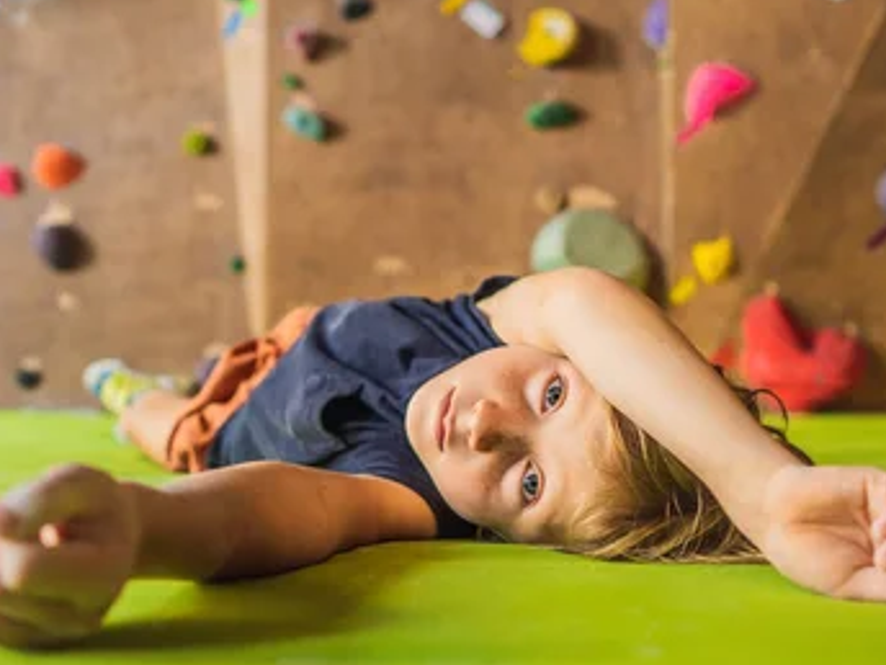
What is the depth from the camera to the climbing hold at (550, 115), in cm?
257.0
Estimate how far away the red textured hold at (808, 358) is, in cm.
232.8
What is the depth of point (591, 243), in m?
2.479
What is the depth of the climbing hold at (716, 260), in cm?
239.5
